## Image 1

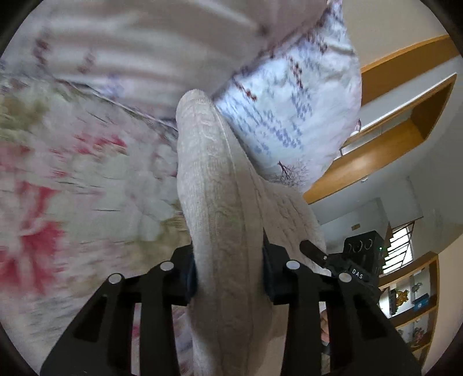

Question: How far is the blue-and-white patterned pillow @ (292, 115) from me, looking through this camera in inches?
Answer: 10.2 inches

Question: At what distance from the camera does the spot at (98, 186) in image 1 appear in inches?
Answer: 4.5 inches

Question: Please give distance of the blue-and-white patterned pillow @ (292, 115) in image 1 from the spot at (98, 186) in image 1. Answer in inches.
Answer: 11.0 inches

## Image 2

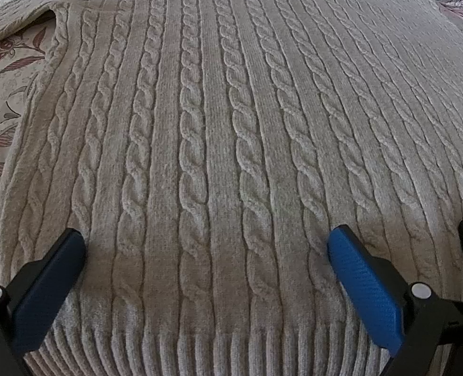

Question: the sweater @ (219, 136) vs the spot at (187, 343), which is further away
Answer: The sweater @ (219, 136)

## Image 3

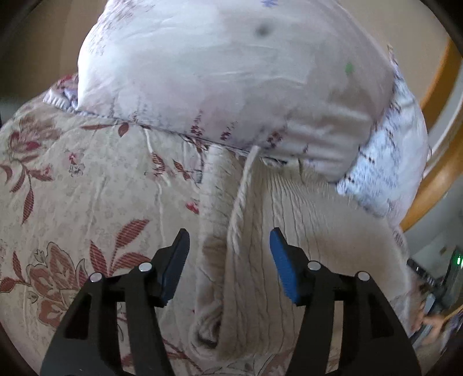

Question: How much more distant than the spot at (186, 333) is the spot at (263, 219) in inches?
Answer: 3.7 inches

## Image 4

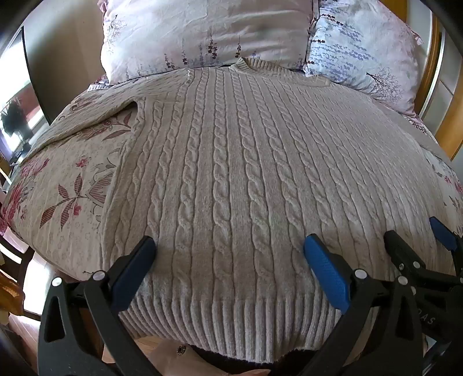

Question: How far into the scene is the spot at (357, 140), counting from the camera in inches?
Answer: 7.2 inches

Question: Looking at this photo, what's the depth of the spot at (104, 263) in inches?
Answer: 3.7 inches

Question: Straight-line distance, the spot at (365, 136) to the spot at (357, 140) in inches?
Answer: 1.2 inches

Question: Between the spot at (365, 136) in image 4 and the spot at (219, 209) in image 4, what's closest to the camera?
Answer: The spot at (219, 209) in image 4

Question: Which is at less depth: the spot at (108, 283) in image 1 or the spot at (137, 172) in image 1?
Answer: The spot at (108, 283) in image 1

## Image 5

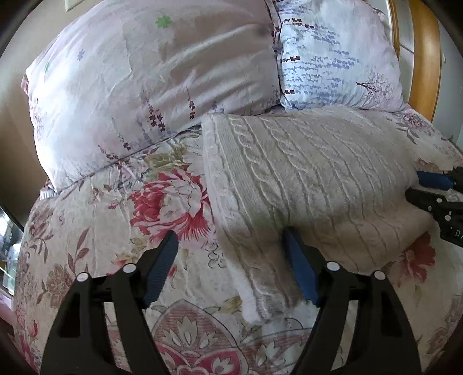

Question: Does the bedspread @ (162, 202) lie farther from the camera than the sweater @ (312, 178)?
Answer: Yes

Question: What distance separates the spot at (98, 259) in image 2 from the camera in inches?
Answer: 4.2 inches

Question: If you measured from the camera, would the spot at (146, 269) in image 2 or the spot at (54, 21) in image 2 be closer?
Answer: The spot at (146, 269) in image 2

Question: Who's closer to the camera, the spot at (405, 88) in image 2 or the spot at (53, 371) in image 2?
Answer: The spot at (53, 371) in image 2

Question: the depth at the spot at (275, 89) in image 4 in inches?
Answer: 10.1 inches

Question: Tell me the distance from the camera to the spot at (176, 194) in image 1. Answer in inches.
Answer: 7.2 inches

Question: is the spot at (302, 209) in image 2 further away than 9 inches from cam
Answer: No

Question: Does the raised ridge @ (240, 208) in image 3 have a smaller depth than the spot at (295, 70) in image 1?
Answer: Yes

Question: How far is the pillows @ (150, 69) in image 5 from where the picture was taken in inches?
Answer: 7.2 inches

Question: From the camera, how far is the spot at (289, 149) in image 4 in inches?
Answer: 6.4 inches

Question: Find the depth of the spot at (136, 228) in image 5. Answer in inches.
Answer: 6.6 inches

